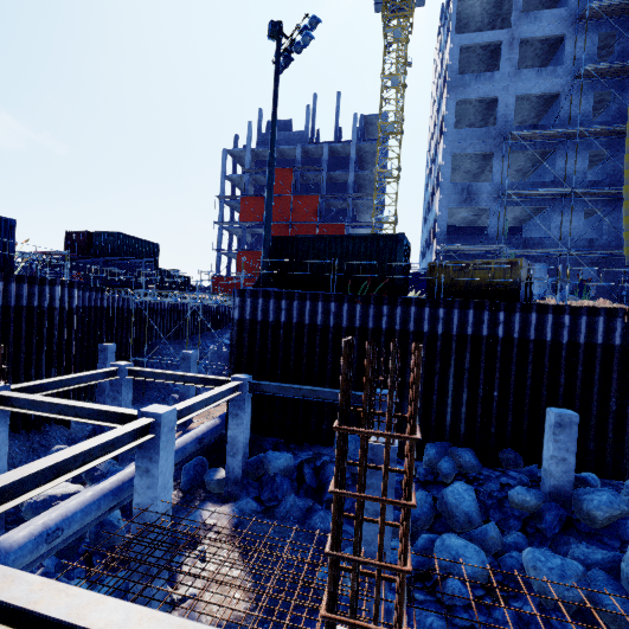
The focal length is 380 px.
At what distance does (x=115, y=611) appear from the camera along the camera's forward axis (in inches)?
118

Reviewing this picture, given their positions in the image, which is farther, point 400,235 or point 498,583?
point 400,235

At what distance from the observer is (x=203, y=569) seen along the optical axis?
6866mm

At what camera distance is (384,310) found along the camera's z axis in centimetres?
1451

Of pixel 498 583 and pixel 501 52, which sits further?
pixel 501 52

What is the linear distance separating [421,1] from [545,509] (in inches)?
2068

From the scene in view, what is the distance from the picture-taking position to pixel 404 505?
2.27 meters

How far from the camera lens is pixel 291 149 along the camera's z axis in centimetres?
5765

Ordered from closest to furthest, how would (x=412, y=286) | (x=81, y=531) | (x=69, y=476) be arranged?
(x=69, y=476) < (x=81, y=531) < (x=412, y=286)

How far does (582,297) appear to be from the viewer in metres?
26.3

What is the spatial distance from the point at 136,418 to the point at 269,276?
29.6ft

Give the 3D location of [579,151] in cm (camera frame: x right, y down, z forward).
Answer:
(1836, -1134, 2759)

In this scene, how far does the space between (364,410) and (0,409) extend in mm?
10858

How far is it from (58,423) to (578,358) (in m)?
21.2

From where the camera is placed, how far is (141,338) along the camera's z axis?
92.6 feet

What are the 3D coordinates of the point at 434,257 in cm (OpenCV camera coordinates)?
(919, -439, 3001)

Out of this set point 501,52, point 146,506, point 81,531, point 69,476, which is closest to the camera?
point 69,476

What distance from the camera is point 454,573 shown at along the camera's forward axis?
9.33 m

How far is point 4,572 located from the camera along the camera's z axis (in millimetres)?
3294

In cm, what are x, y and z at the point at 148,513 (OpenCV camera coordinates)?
(-370, 442, 816)

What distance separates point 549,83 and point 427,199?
15725 millimetres

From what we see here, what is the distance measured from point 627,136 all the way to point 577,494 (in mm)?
24662
